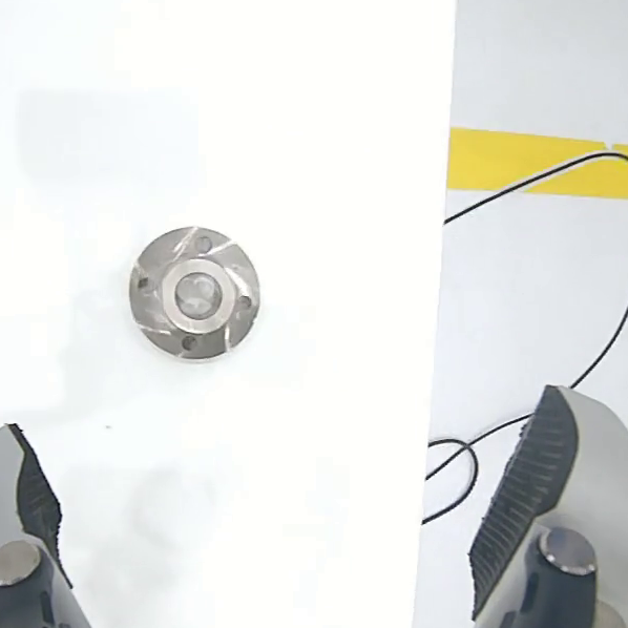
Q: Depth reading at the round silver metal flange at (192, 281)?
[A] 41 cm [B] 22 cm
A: B
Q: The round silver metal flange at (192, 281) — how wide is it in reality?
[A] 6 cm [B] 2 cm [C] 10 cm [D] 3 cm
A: A
